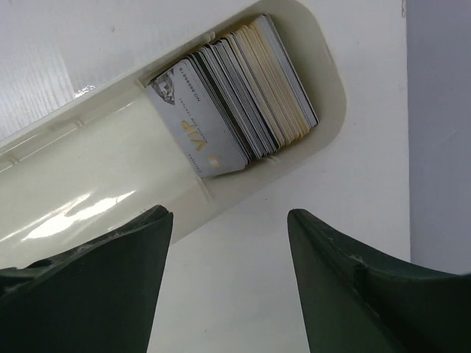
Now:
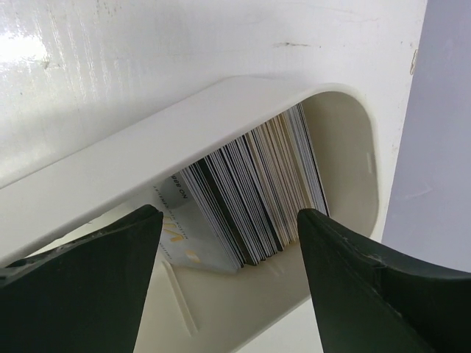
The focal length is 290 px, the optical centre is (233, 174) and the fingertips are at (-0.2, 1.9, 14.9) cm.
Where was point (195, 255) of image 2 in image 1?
[215, 160]
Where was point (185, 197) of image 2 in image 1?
[199, 100]
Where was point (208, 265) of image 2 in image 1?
[225, 166]
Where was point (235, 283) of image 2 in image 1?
[243, 172]
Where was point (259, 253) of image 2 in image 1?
[260, 150]
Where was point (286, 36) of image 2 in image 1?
out of view
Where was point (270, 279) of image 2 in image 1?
[269, 167]
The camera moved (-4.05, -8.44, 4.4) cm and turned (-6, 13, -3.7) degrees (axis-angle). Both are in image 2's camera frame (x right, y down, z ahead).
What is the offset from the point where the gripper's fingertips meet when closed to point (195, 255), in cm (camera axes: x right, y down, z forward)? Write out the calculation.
Same point in image 1: (215, 160)
Lens distortion: small
Corrected for the turn = (215, 160) rotated by (6, -13, 3.7) degrees = (148, 125)
Disparity in y = 125 - 255 = -130 px
Pixels from centre = 125 - 174 = -49 px
Depth = (focal length · move down - pixels from centre · move ahead) / disparity = (290 · (-8.44) - (-49) · 4.4) / (-130) = (-2447.6 - (-215.6)) / (-130) = -2232 / (-130) = 17.2 cm
Right of the camera = (x - centre x) · depth / focal length = (195 - 233) · 17.2 / 290 = -2.3 cm
Down from the camera = (y - centre y) · depth / focal length = (255 - 174) · 17.2 / 290 = 4.8 cm
From the fingertips = (right, down, depth) - fingertips = (-2.3, 4.8, 17.2) - (-0.2, 1.9, 14.9) = (-2.1, 2.9, 2.3) cm
Would the fingertips close on that exact spot? no
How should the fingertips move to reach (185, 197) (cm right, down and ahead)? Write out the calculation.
Same point in image 1: (199, 100)
Lens distortion: small
Corrected for the turn = (199, 100) rotated by (6, -13, 3.7) degrees = (133, 57)
Disparity in y = 57 - 197 = -140 px
Pixels from centre = 57 - 174 = -117 px
Depth = (focal length · move down - pixels from centre · move ahead) / disparity = (290 · (-8.44) - (-117) · 4.4) / (-140) = (-2447.6 - (-514.8)) / (-140) = -1932.8 / (-140) = 13.8 cm
Right of the camera = (x - centre x) · depth / focal length = (185 - 233) · 13.8 / 290 = -2.3 cm
Down from the camera = (y - centre y) · depth / focal length = (197 - 174) · 13.8 / 290 = 1.1 cm
From the fingertips = (right, down, depth) - fingertips = (-2.3, 1.1, 13.8) - (-0.2, 1.9, 14.9) = (-2.1, -0.8, -1.1) cm
Would the fingertips close on that exact spot? maybe
